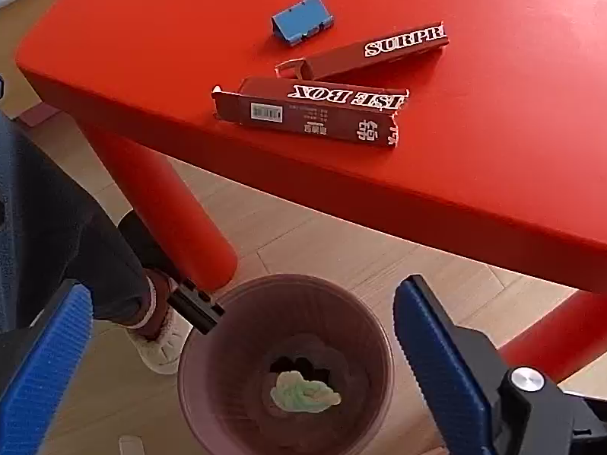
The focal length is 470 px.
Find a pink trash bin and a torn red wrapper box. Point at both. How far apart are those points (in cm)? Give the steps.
Pink trash bin: pixel (279, 318), depth ~ 54.6 cm
Torn red wrapper box: pixel (267, 102), depth ~ 22.3 cm
Offset in the image plane ~ 21.9 cm
Depth offset = 54.6 - 22.3 = 32.3 cm
Total distance = sqrt(offset in the image plane**2 + depth offset**2) = sqrt(21.9**2 + 32.3**2) = 39.0 cm
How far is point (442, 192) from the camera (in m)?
0.19
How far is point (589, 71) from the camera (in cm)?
20.1
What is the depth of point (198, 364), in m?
0.46
